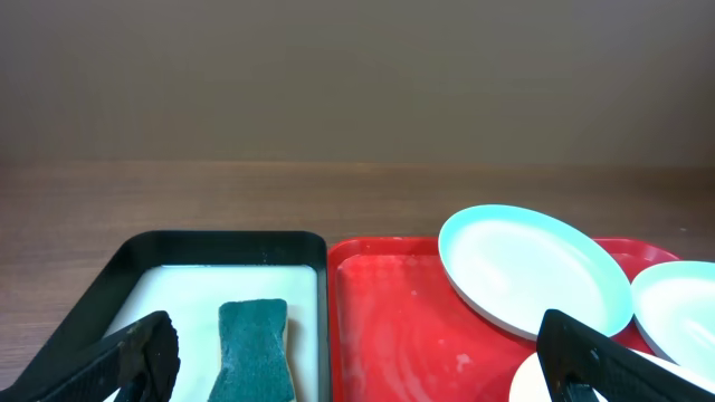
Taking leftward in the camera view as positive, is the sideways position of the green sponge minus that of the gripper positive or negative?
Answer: positive
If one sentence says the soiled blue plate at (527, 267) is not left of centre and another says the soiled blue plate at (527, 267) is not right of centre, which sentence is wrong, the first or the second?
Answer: the second
